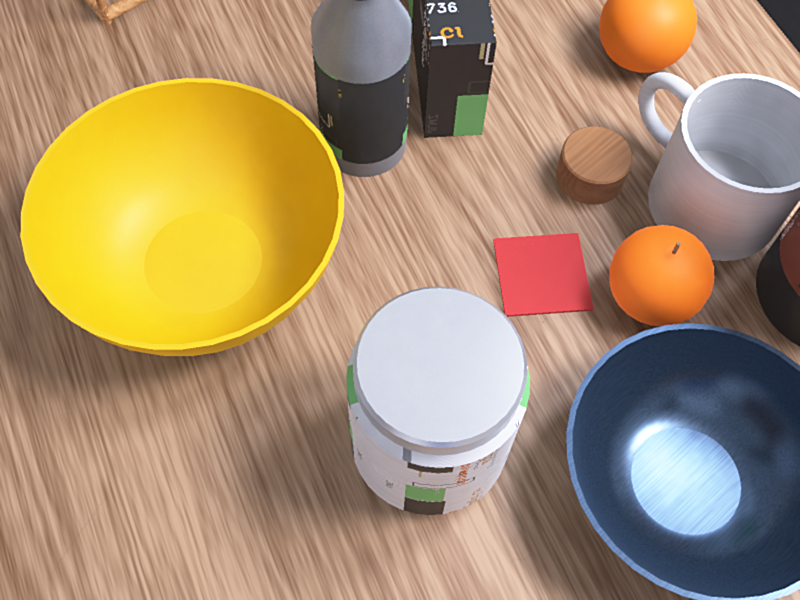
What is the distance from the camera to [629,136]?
644 millimetres

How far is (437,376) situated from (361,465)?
0.310ft

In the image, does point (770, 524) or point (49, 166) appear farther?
point (49, 166)

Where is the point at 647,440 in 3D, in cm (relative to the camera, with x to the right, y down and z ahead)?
(14.1, 8.0, 54.1)

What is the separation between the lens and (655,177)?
60.6 cm

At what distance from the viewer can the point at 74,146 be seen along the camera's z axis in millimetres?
559

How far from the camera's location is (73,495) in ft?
1.719

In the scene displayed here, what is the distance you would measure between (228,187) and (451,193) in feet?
0.472

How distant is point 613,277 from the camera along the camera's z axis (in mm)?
557

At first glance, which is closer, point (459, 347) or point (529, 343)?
point (459, 347)

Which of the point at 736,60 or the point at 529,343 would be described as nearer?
the point at 529,343

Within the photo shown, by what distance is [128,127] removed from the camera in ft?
1.900

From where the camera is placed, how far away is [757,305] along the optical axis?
0.586 meters

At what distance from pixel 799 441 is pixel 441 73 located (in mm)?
297

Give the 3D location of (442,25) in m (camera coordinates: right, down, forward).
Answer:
(0.025, -0.164, 0.566)

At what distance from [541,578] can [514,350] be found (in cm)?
14.2

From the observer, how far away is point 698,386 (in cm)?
54.4
